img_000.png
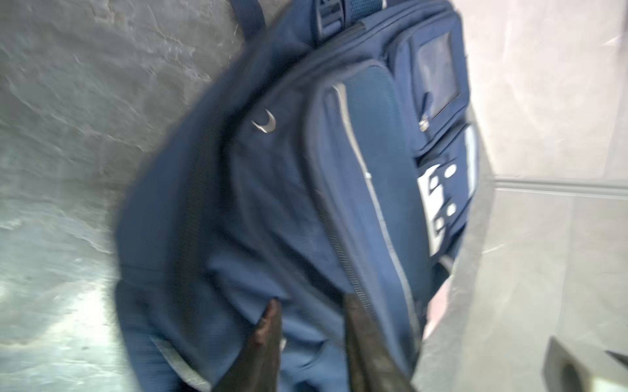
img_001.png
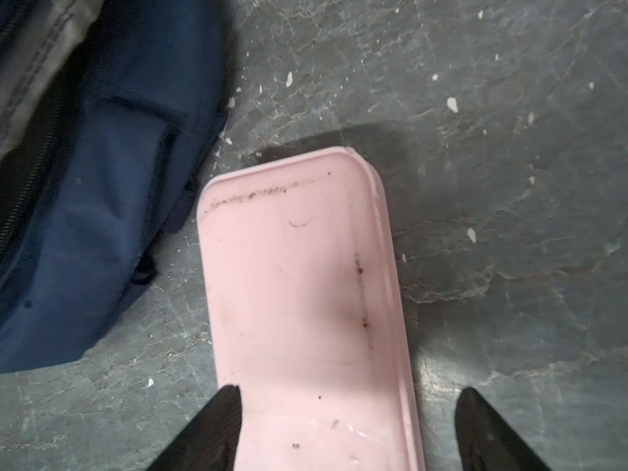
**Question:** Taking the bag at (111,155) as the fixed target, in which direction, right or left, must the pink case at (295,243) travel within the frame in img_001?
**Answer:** left

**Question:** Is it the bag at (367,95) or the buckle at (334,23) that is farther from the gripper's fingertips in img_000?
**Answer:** the buckle

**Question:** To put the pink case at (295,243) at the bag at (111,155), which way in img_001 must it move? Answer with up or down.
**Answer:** up

